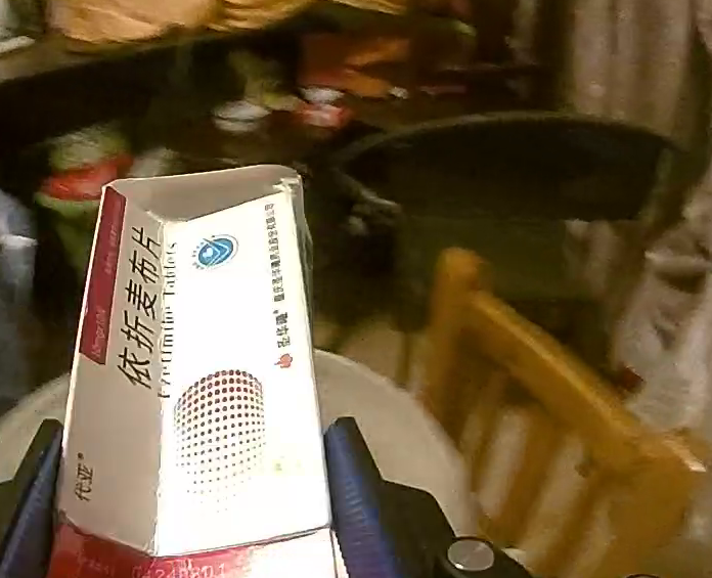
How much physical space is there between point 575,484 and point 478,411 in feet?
0.40

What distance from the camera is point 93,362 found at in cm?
12.1

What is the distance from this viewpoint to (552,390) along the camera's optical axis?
0.39m

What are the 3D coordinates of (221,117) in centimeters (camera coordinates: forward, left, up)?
(109.5, 23.7, 31.3)

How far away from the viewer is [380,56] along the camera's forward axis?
1293mm

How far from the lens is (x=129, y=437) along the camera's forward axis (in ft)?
0.38

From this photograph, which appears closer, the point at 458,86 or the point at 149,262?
the point at 149,262

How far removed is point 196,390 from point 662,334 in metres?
1.10

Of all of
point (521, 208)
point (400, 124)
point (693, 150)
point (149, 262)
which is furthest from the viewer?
point (400, 124)

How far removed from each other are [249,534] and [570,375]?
1.034 ft

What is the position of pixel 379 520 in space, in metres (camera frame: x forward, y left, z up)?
(0.090, -0.005, -0.034)

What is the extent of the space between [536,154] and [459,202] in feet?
0.41

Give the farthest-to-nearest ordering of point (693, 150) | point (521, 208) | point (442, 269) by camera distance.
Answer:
point (693, 150) → point (521, 208) → point (442, 269)

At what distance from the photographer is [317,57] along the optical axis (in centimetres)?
134.7

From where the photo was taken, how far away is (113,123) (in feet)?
4.27

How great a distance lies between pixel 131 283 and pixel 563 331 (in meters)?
1.27

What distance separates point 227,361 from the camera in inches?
5.15

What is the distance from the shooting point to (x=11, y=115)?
1.20 m

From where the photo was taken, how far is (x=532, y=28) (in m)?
1.19

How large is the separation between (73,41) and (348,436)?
1.61 m

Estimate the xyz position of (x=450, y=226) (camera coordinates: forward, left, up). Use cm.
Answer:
(107.6, -16.5, 10.5)

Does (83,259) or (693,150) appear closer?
(693,150)

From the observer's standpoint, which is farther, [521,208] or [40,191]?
[40,191]
